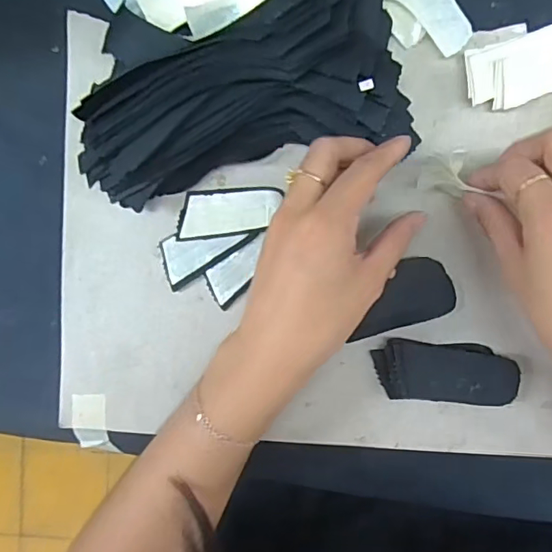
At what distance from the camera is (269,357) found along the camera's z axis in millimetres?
258

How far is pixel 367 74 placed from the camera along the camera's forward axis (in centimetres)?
27.7

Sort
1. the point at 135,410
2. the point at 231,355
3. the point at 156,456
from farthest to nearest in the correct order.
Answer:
the point at 135,410, the point at 156,456, the point at 231,355

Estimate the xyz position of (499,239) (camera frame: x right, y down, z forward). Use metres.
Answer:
(0.124, -0.020, 0.272)

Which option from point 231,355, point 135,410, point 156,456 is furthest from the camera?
point 135,410

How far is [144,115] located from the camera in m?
0.31

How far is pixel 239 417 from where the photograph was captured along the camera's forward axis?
26.6 centimetres

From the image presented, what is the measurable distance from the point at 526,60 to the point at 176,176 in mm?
230

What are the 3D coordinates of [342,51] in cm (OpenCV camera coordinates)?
(3.7, -12.2, 28.0)

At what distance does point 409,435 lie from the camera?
0.32 metres

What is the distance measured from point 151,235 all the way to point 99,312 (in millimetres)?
65

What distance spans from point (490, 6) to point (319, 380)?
0.27 meters

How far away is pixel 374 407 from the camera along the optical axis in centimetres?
32.8

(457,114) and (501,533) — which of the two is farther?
(501,533)

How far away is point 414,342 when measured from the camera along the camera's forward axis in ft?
1.02

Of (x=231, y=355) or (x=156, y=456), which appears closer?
(x=231, y=355)

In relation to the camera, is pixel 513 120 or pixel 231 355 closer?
pixel 231 355

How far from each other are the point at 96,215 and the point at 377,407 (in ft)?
0.75

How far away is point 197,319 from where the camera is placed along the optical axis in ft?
1.14

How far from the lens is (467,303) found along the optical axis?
32.1cm

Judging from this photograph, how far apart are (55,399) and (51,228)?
0.12 meters

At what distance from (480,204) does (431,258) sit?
5.1cm

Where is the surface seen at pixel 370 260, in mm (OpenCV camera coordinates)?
(50, -8, 262)
